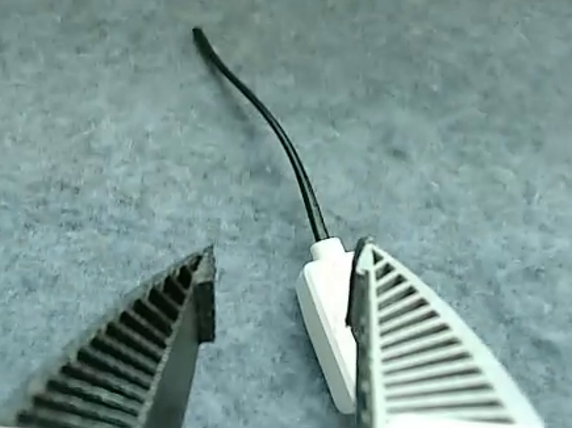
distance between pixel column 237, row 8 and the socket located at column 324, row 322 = 6.6 inches
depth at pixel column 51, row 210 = 8.6 inches
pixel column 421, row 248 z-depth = 9.3 inches
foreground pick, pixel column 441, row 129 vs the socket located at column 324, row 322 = The socket located at column 324, row 322
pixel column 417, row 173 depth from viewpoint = 9.9 inches
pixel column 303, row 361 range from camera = 8.2 inches
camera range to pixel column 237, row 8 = 11.3 inches
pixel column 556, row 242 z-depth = 9.7 inches
